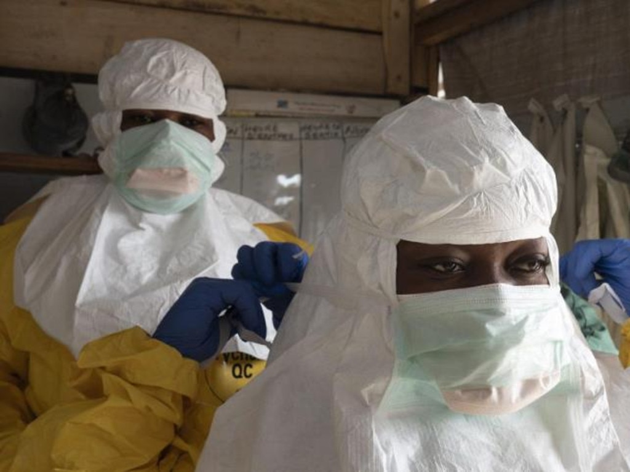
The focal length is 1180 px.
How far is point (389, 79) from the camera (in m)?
2.187
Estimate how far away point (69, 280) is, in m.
1.540
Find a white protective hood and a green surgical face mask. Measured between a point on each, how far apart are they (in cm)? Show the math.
White protective hood: at (123, 240), depth ≈ 158.6 cm
Green surgical face mask: at (478, 348), depth ≈ 114.0 cm
Difference across the image ≈ 42.6 cm
Depth difference = 158.6 − 114.0 = 44.6 cm
Straight-line distance = √(difference across the image² + depth difference²) = √(42.6² + 44.6²) = 61.7 cm
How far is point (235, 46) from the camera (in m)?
2.069
